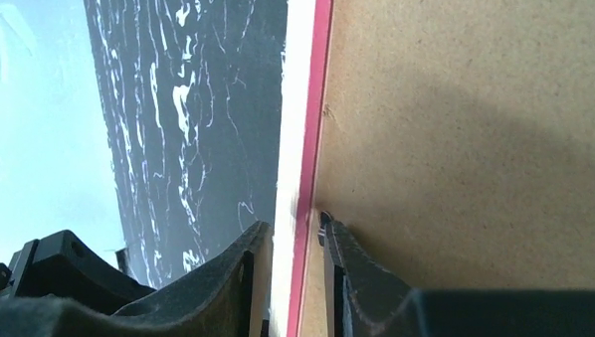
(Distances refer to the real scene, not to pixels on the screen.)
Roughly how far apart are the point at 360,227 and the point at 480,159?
0.173ft

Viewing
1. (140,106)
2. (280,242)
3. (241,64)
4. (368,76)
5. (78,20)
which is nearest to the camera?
(368,76)

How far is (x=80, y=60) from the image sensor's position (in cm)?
50.5

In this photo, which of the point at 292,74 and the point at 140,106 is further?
the point at 140,106

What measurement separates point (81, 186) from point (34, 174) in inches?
2.26

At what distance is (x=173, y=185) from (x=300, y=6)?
0.803 feet

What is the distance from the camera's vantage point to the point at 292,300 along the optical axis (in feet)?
0.614

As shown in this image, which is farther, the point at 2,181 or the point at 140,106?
the point at 2,181

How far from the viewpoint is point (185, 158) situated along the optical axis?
30.9 centimetres

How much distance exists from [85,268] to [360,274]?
13.5cm

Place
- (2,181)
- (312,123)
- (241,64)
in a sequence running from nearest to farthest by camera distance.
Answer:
(312,123), (241,64), (2,181)

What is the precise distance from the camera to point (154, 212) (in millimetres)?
428

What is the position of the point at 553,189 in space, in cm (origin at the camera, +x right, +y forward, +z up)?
(5.3, 8.7, -0.4)

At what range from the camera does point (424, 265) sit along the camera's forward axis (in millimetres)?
123

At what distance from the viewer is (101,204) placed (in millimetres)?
615

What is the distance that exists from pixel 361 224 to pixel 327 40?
60 mm

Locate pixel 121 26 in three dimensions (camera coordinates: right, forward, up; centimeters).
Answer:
(-14.3, 36.2, 11.6)

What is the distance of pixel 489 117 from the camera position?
0.313ft

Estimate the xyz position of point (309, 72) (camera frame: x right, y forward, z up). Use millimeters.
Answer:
(4, 140, 31)

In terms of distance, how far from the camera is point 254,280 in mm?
112

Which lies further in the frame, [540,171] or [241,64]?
[241,64]

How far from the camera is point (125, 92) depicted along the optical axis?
0.406 metres
